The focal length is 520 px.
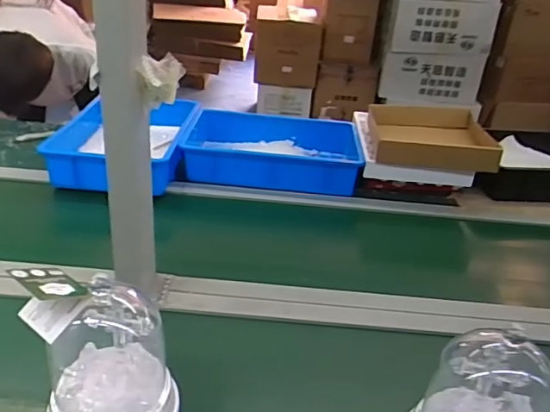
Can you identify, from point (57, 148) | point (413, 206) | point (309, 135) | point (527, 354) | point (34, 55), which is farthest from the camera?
point (34, 55)

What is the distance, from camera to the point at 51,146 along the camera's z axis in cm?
109.4

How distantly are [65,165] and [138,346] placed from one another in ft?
2.03

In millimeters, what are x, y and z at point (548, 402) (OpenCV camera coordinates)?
(283, 203, 538)

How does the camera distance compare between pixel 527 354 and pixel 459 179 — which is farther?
pixel 459 179

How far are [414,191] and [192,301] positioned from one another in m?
0.59

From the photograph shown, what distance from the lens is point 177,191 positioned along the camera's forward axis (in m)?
1.17

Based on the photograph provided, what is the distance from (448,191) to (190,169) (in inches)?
23.64

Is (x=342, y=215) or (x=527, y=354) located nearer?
(x=527, y=354)

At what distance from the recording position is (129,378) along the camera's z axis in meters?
0.63

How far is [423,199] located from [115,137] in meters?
0.76

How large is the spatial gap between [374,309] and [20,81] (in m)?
1.35

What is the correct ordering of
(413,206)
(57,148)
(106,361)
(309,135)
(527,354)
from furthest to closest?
(309,135) → (413,206) → (57,148) → (106,361) → (527,354)

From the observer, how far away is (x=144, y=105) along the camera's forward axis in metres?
0.71

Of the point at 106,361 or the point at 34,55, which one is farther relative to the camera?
the point at 34,55

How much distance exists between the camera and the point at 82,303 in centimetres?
55.3

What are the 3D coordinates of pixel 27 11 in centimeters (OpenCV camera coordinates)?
(-83.4, -65.4, 175.4)

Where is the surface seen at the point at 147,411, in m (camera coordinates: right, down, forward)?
(-0.150, 0.242, 0.614)

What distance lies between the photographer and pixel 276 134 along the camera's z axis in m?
1.38

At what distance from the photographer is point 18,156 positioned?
126.2 centimetres

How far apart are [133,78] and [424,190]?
0.74 metres

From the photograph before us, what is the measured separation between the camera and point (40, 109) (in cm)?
208.4

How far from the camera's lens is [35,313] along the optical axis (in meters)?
0.56
